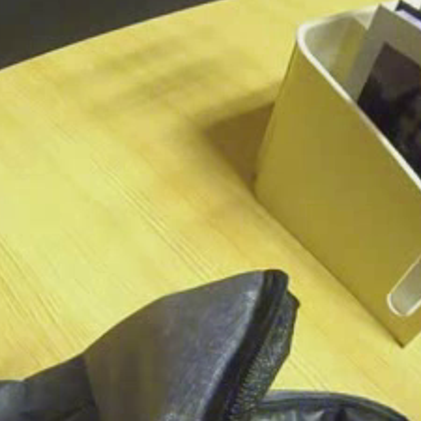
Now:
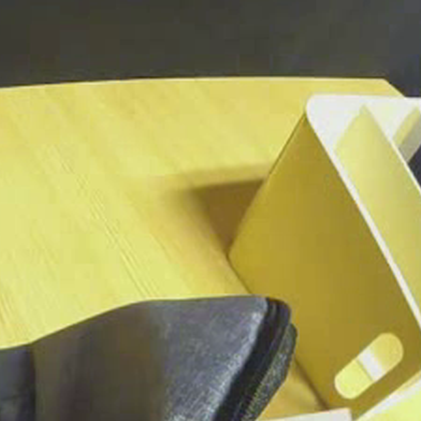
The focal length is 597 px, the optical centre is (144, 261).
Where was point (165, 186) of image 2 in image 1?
[174, 134]
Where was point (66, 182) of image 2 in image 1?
[75, 162]
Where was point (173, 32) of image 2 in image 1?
out of view
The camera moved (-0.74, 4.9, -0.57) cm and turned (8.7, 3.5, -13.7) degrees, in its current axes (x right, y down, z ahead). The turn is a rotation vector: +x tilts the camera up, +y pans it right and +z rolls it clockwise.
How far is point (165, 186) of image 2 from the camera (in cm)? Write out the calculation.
Same point in image 1: (174, 134)
Lens distortion: too large to triangulate
Depth by eye ≈ 62.4 cm
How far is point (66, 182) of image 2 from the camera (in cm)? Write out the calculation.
Same point in image 1: (75, 162)
Lens distortion: too large to triangulate
Depth by eye ≈ 58.1 cm
